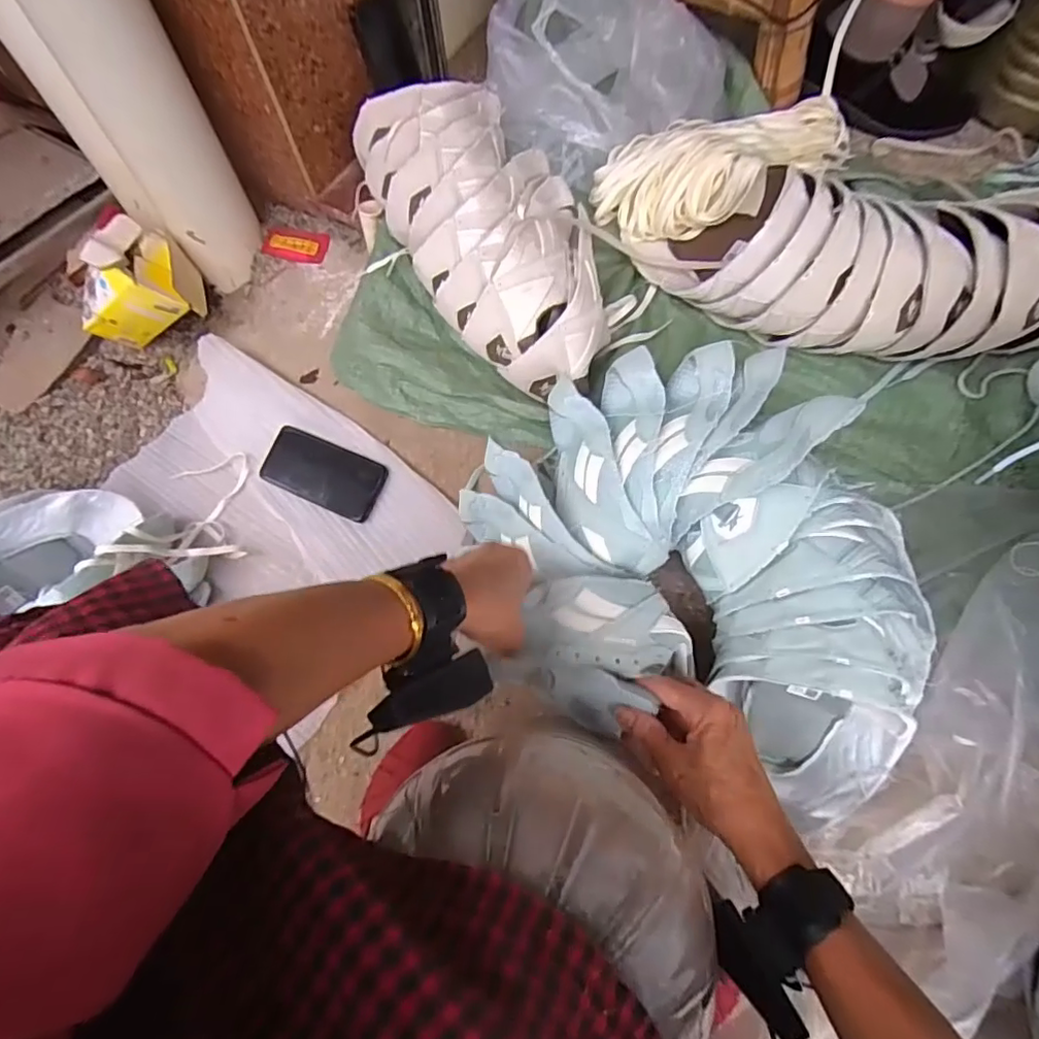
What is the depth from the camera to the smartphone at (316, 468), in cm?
71.9
